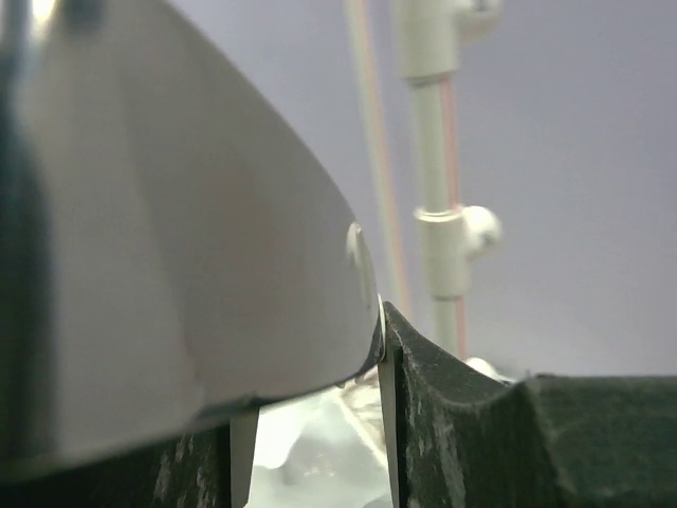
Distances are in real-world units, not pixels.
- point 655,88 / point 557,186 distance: 15.3 cm
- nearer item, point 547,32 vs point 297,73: point 547,32
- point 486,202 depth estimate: 64.5 cm
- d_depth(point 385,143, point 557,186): 11.3 cm
